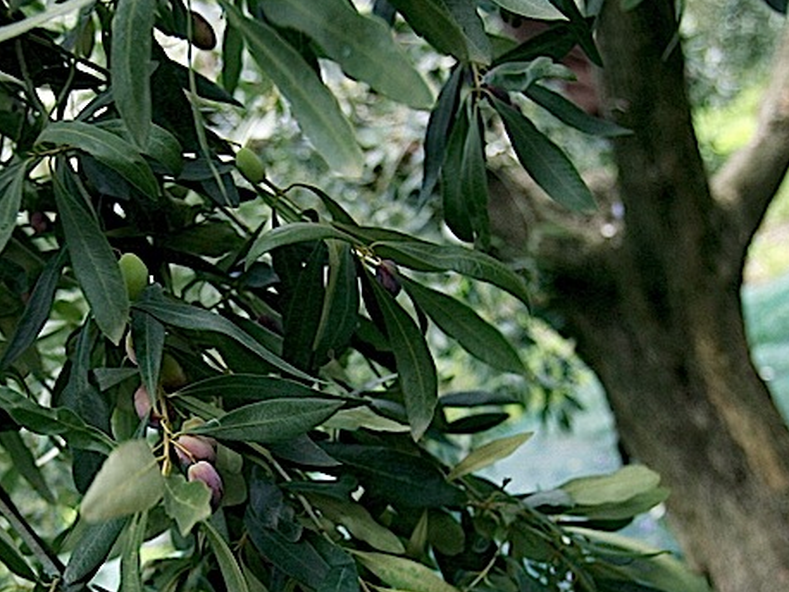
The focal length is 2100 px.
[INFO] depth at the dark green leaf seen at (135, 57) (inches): 30.8
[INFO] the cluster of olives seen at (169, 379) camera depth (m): 0.896
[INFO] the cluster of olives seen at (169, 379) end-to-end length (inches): 4.2
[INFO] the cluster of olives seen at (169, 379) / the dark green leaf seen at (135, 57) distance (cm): 16.2
